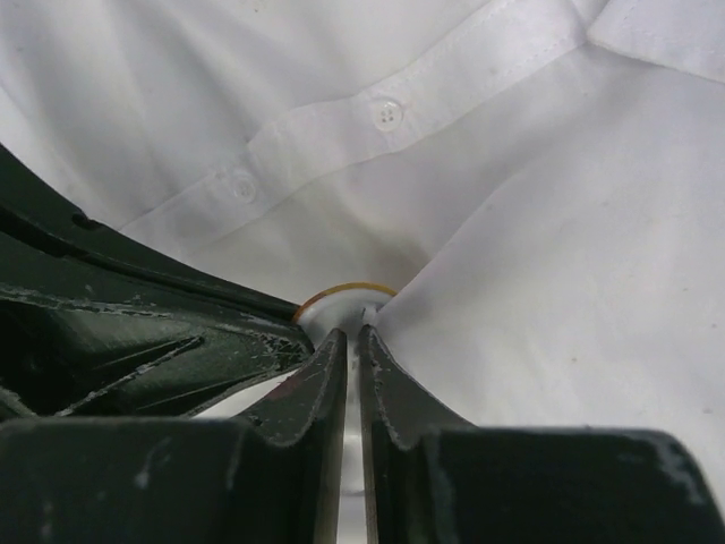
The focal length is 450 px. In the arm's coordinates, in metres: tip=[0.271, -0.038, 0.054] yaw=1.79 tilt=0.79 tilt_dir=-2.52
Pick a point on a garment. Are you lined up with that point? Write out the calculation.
Garment: at (506, 161)
Spot straight below the gripper: (351, 336)
Offset right in the picture ≈ 0.044 m
Offset up in the picture ≈ 0.059 m
Picture right, in the arm's axes = (cos(yaw), sin(yaw)) = (cos(1.79), sin(1.79)) = (-0.217, 0.976)
Picture up, in the arm's axes = (-sin(yaw), cos(yaw)) = (-0.976, -0.217)
Move = offset right * picture right + offset up * picture up = 0.044 * (-0.217, 0.976) + 0.059 * (-0.976, -0.217) = (-0.067, 0.030) m
Goal = tip + move = (0.271, -0.038) + (-0.067, 0.030) = (0.204, -0.008) m
Length of the move = sqrt((-0.067)^2 + 0.030^2) = 0.073 m
Lined up (within 0.02 m)? 0.073 >= 0.02, so no
